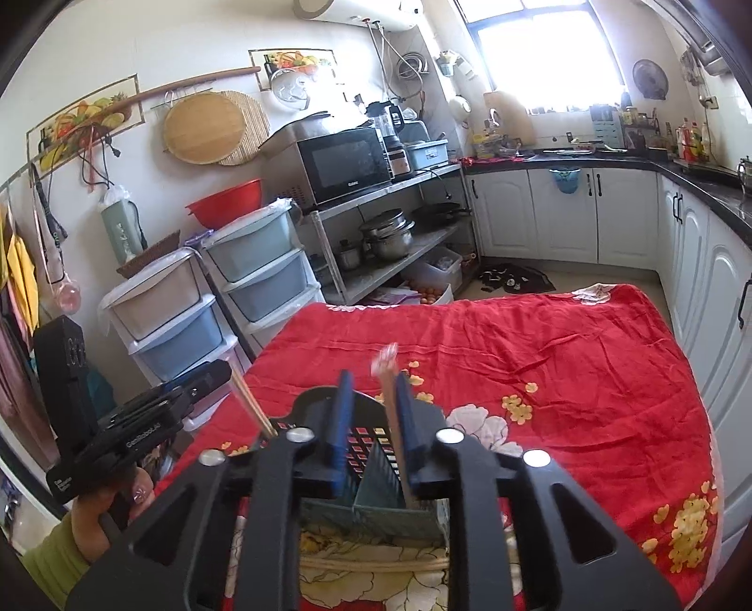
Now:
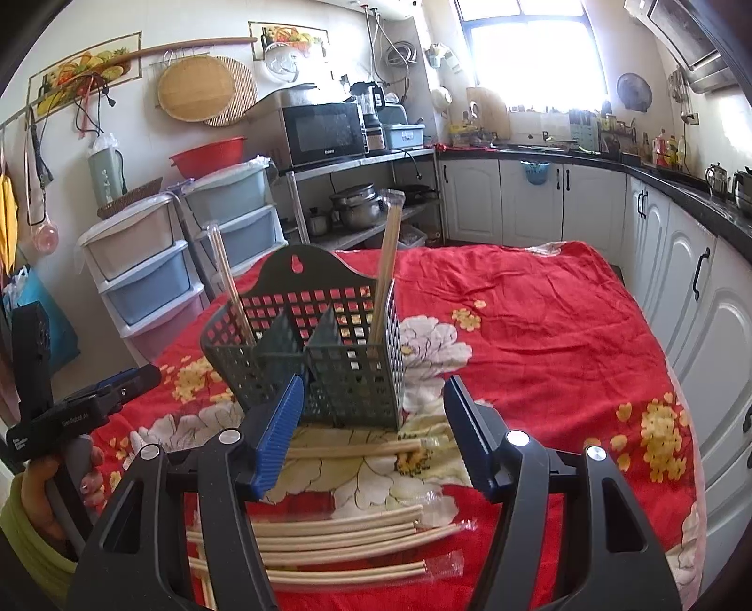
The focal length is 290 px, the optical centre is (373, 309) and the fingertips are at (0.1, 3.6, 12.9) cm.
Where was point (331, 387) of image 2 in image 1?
[381, 523]
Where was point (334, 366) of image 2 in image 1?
[384, 517]
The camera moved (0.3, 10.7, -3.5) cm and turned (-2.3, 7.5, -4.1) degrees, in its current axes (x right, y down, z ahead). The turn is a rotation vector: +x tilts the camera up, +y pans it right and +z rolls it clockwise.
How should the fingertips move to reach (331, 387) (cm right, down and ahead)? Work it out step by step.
Same point in image 1: (381, 523)
Lens distortion: too large to triangulate
Estimated depth ≈ 23.5 cm
Right of the camera ≈ -3.5 cm
Down from the camera ≈ 6.5 cm
Offset = (right, down, depth) - fingertips = (-3.5, 6.5, 23.5) - (0.1, 3.6, 12.9) = (-3.6, 2.9, 10.6) cm
Would closing now pinch that exact spot? no
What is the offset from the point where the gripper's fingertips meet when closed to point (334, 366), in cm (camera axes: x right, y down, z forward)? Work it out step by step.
Same point in image 1: (384, 517)
Lens distortion: too large to triangulate
Estimated depth ≈ 21.8 cm
Right of the camera = (x - centre x) × depth / focal length = (334 - 373) × 21.8 / 290 = -2.9 cm
Down from the camera = (y - centre y) × depth / focal length = (366 - 309) × 21.8 / 290 = 4.3 cm
Offset = (right, down, depth) - fingertips = (-2.9, 4.3, 21.8) - (0.1, 3.6, 12.9) = (-3.0, 0.7, 8.9) cm
Would closing now pinch that exact spot? no
